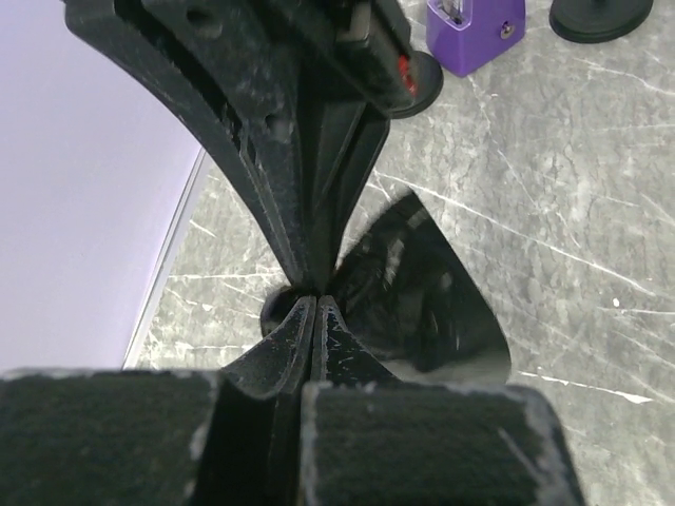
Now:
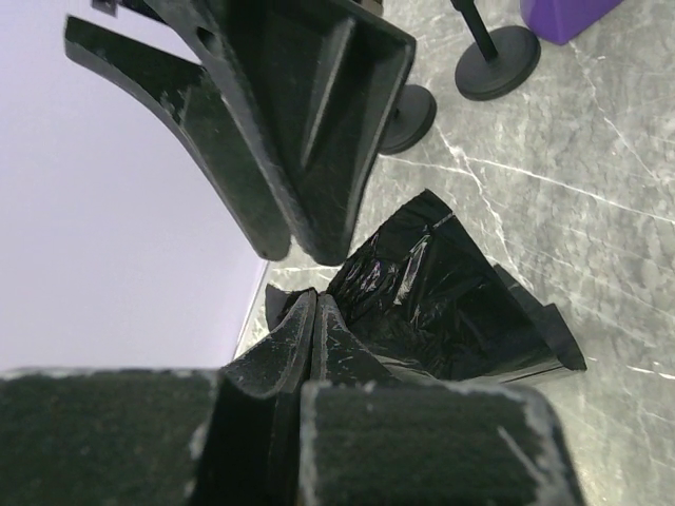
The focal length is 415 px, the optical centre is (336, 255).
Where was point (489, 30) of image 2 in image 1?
hidden
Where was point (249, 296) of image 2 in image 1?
[139, 305]
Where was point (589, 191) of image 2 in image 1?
[485, 214]
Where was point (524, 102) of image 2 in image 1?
[429, 126]
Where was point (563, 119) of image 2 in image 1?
[464, 146]
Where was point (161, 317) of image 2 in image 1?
[31, 336]
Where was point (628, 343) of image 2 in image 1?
[518, 351]
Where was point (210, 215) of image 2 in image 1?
[94, 215]
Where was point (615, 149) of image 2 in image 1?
[506, 178]
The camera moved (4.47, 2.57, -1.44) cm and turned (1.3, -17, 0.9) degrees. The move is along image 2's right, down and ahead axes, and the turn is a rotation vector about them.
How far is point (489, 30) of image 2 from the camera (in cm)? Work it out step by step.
In image 1: hidden, so can't triangulate
Depth: about 58.5 cm
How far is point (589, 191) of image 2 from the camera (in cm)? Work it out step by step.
In image 1: (485, 214)
Lens distortion: small
With the camera's turn undone = (485, 214) rotated by (-1.3, 17, -0.9) degrees = (645, 213)
Parallax in x = 645 - 589 = 56 px
Pixels from centre = 645 - 336 = 309 px
Depth = (focal length * move right - pixels from centre * move ahead) / parallax = (415 * 4.47 - 309 * (-1.44)) / 56 = (1855.05 - (-444.96)) / 56 = 2300.01 / 56 = 41.1 cm
